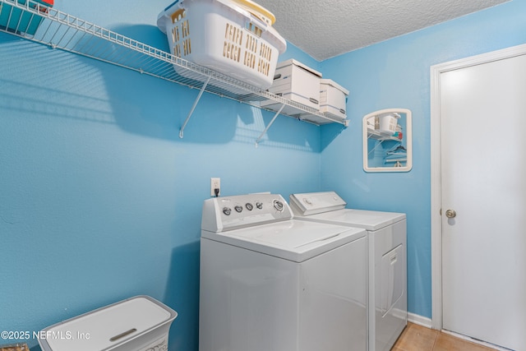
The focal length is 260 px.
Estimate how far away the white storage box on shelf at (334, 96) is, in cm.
231.1
